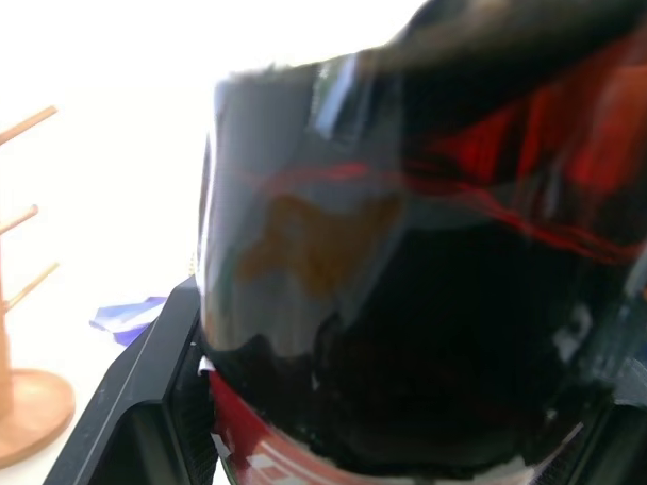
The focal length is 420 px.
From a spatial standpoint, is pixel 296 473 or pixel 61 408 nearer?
pixel 296 473

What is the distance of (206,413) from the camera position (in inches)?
2.56

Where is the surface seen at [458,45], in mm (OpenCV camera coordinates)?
(23, -34, 72)

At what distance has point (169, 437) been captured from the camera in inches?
2.45

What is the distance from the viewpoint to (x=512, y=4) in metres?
0.074

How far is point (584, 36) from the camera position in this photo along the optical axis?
2.89 inches

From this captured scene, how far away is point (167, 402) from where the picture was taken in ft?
0.198

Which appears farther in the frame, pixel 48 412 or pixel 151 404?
pixel 48 412

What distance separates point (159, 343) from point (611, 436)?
71 millimetres

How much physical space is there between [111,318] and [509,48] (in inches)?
20.08

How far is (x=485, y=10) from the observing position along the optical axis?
0.245 feet

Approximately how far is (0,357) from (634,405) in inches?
19.31

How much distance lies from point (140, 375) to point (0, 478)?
0.399 metres

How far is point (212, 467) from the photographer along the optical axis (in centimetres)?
6.9

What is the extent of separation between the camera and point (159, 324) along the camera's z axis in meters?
0.071

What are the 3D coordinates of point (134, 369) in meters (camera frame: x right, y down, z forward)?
(-0.029, 0.019, 0.063)

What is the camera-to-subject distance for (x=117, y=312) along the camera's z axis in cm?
48.7

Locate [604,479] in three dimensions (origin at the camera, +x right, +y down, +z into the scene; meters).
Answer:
(0.043, 0.036, 0.063)

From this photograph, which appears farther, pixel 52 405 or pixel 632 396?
pixel 52 405
